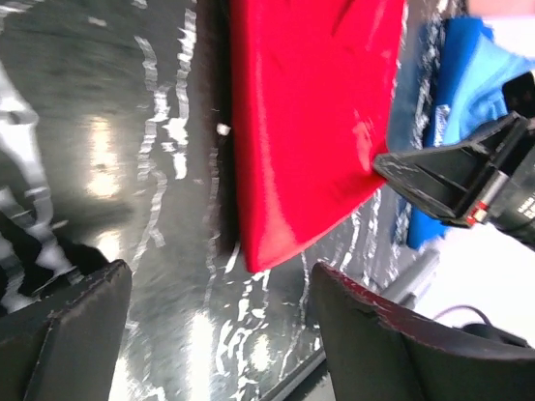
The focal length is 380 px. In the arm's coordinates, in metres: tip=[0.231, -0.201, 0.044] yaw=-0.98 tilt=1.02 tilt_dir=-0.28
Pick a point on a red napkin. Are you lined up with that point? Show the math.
Red napkin: at (314, 50)
Going straight down, the gripper lands at: (160, 251)
Offset right in the picture ~ 0.118 m
Offset up in the picture ~ 0.098 m
Picture right, in the arm's axes = (cos(yaw), sin(yaw)) = (cos(-0.98), sin(-0.98)) = (0.557, -0.830)
Picture up, in the arm's axes = (-sin(yaw), cos(yaw)) = (0.830, 0.557)
Move = offset right * picture right + offset up * picture up = 0.118 * (0.557, -0.830) + 0.098 * (0.830, 0.557) = (0.147, -0.043) m
Goal = tip + move = (0.231, -0.201) + (0.147, -0.043) = (0.378, -0.244) m
Distance to move = sqrt(0.147**2 + (-0.043)**2) = 0.153 m
Lined up (within 0.02 m)? 0.153 >= 0.02, so no
